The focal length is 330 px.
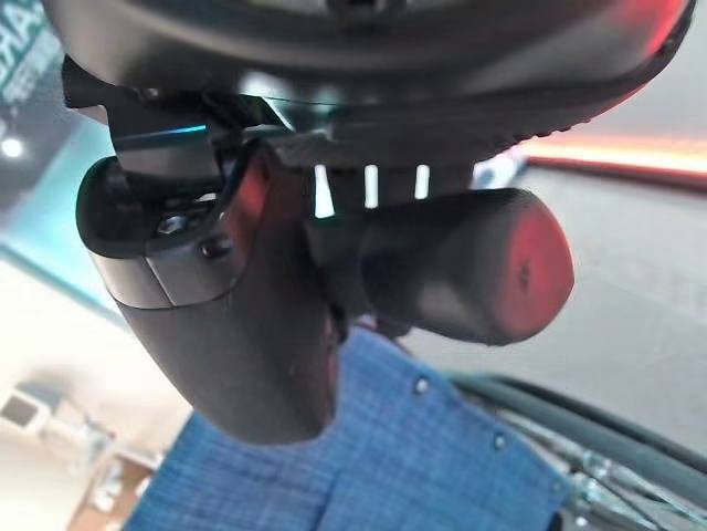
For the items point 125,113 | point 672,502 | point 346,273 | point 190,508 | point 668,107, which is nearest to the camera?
point 125,113

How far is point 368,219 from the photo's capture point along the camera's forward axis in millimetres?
95

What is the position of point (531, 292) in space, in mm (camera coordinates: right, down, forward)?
(42, 4, 77)

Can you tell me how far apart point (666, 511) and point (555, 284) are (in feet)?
1.29

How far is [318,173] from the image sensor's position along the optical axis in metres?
0.10

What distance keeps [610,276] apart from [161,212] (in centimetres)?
95.3

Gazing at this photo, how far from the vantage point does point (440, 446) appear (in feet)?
0.77

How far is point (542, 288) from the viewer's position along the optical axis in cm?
7.9

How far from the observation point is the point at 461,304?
73mm

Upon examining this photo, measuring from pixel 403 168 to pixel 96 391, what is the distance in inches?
75.79

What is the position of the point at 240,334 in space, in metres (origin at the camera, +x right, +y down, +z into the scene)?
(-0.023, 0.012, 0.069)

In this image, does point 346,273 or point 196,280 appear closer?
point 196,280

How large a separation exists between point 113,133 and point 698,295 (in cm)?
89.1

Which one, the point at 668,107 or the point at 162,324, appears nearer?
the point at 162,324

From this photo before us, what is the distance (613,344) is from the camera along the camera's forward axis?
68.2 centimetres

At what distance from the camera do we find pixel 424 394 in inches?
9.03

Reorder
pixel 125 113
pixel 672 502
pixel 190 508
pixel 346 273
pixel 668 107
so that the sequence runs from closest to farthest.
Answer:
pixel 125 113 → pixel 346 273 → pixel 190 508 → pixel 672 502 → pixel 668 107

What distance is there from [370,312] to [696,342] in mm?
788

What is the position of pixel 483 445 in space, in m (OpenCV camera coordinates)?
(0.104, 0.131, 0.258)

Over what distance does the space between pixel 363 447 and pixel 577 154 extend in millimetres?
1194

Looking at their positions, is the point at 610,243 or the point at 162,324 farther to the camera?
the point at 610,243

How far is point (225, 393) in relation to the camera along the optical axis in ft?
0.26

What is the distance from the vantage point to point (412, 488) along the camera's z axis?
22.4 cm
